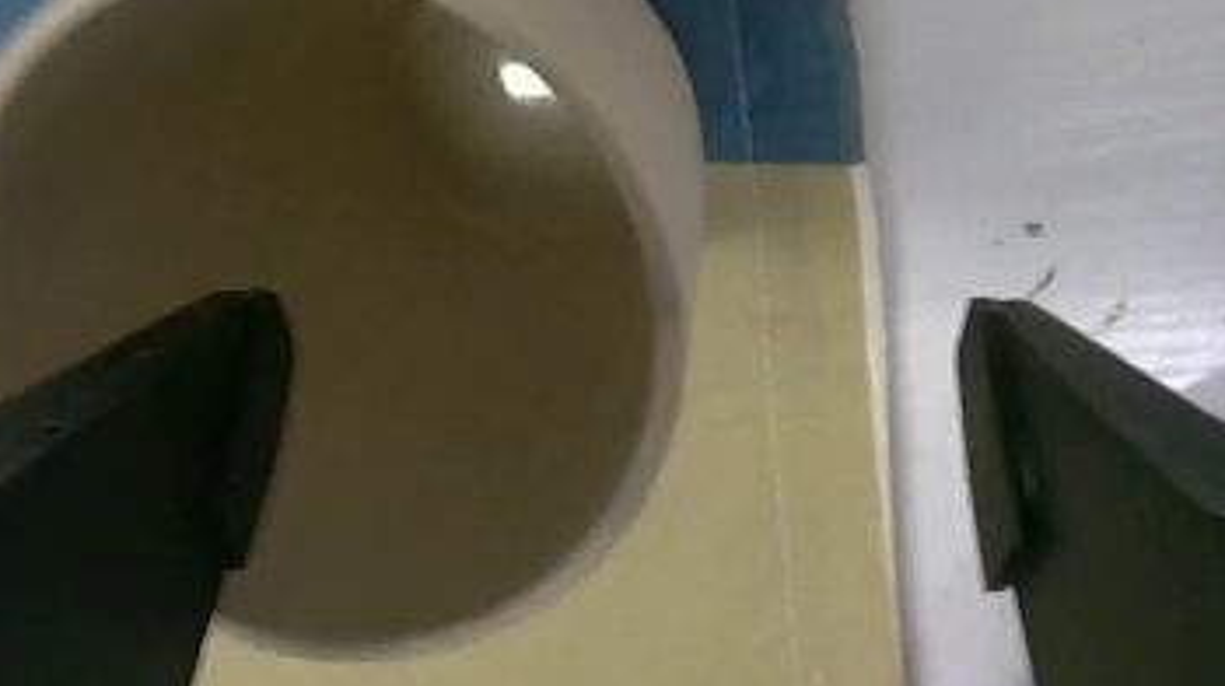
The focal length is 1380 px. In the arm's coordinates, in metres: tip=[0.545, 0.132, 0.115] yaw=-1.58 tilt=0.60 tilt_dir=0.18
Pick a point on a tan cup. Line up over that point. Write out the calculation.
Tan cup: pixel (418, 127)
Spot straight below the gripper: (706, 121)
Offset right in the image ≈ -0.047 m
Offset up in the image ≈ 0.000 m
Image right, in the arm's axes = (cos(yaw), sin(yaw)) = (cos(-1.58), sin(-1.58)) = (-0.009, -1.000)
Image up, in the arm's axes = (-sin(yaw), cos(yaw)) = (1.000, -0.009)
Move = offset right × image right + offset up × image up = -0.047 × (-0.009, -1.000) + 0.000 × (1.000, -0.009) = (0.000, 0.047) m
New position = tip + move = (0.545, 0.132) + (0.000, 0.047) = (0.545, 0.179) m
Length of the move = √(0.000² + 0.047²) = 0.047 m
Lined up before the move (within 0.02 m)? 0.047 ≥ 0.02, so no
